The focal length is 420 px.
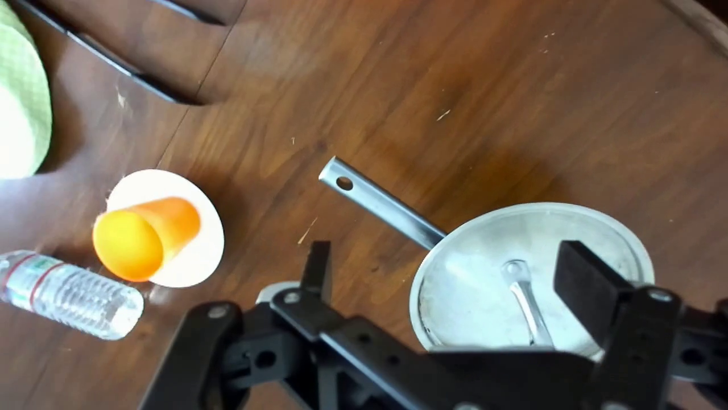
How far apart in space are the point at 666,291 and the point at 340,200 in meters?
0.352

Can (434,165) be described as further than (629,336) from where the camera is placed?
Yes

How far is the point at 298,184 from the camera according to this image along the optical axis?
45.3 centimetres

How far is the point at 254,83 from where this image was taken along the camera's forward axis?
1.406ft

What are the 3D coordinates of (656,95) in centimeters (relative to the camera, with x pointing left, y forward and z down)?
(-26.0, 37.3, -10.0)

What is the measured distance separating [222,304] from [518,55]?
364 millimetres

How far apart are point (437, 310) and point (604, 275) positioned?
0.770 feet

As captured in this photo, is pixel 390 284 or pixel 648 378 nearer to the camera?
pixel 648 378

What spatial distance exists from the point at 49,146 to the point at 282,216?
0.947 ft

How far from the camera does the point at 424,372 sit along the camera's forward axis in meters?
0.079

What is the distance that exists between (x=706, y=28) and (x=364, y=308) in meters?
0.416

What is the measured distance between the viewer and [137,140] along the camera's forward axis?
0.468m

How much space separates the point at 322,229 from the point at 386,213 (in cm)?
14.3

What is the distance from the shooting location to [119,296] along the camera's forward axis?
1.617 feet

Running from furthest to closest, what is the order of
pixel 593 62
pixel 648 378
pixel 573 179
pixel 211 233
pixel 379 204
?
pixel 211 233 → pixel 573 179 → pixel 593 62 → pixel 379 204 → pixel 648 378

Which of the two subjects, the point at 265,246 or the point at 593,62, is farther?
the point at 265,246

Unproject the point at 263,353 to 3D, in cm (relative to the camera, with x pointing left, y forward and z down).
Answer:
(2.8, 11.3, 4.0)

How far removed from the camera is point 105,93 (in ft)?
1.500

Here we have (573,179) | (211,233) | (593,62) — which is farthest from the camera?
(211,233)

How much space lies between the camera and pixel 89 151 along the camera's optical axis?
1.581 ft

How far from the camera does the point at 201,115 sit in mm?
447

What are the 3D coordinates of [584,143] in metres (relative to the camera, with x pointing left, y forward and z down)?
(-0.208, 0.396, -0.061)

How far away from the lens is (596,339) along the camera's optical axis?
0.134m
